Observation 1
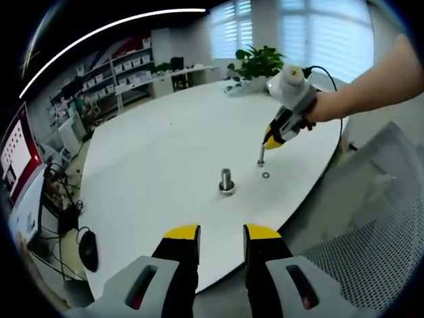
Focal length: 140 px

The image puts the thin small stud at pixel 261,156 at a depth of 36.5 cm.
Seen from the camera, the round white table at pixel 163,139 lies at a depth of 53.5 cm.
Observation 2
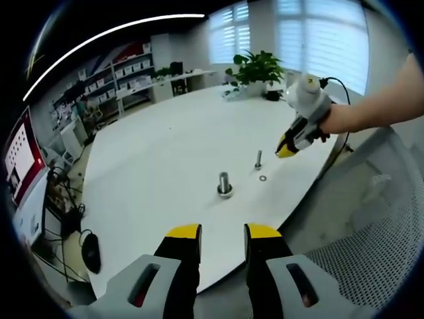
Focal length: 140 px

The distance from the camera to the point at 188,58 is 386.1 cm.
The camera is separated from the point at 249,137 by 51.4 cm.
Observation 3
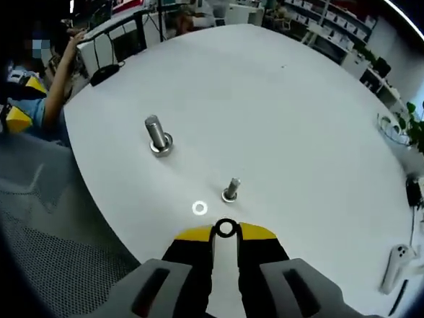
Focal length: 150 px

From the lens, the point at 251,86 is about 32.3 cm away.
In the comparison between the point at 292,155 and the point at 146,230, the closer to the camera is the point at 146,230.
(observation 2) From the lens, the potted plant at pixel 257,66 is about 74.9 cm away.
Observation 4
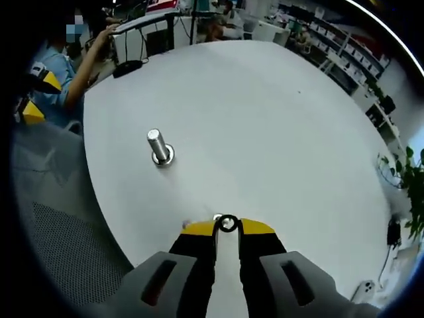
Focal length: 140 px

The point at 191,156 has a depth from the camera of 21.9 cm.
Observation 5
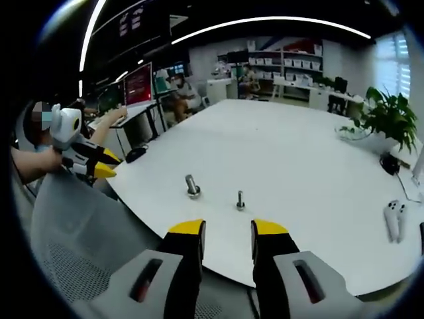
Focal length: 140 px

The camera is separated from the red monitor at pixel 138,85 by 65.9 cm.
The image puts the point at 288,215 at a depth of 28.0 cm.
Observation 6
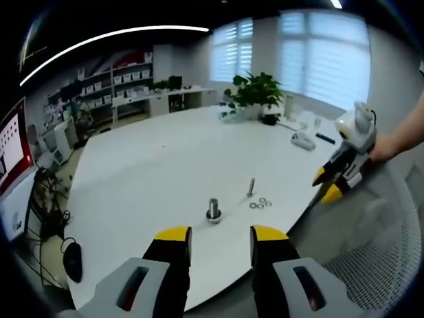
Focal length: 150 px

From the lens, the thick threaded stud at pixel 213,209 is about 30.2 cm away.
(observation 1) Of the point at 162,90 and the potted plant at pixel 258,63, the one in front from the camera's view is the potted plant at pixel 258,63.
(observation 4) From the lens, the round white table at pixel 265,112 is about 29.4 cm away.
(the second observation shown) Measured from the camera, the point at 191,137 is 54.0 cm away.
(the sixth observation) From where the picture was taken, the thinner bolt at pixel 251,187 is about 37.4 cm away.
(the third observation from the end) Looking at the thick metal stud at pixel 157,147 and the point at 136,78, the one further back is the point at 136,78.
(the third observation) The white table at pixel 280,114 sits 28.0 cm from the camera.
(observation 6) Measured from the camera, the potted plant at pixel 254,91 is 85.0 cm away.
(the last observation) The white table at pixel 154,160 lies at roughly 55.4 cm from the camera.
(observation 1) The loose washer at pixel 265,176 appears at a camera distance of 35.1 cm.
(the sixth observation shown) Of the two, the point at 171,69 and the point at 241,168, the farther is the point at 171,69.
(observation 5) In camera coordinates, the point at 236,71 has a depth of 343.0 cm.
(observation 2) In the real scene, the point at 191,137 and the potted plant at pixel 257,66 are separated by 67.4 cm, point to point.
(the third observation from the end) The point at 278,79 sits 39.5 cm from the camera.
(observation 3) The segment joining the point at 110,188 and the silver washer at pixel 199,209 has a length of 14.7 cm.
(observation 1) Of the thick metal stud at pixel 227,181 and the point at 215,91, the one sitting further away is the point at 215,91.
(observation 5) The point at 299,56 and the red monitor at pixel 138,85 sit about 514.8 cm from each other.
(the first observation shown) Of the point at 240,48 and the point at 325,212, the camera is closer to the point at 325,212.
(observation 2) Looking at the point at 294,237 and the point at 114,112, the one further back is the point at 114,112.
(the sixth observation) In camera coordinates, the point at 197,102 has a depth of 342.2 cm.
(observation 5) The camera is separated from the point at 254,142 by 55.5 cm.
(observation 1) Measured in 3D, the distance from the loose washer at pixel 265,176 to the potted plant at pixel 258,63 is 78.6 cm.
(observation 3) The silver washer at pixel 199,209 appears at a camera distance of 19.4 cm.
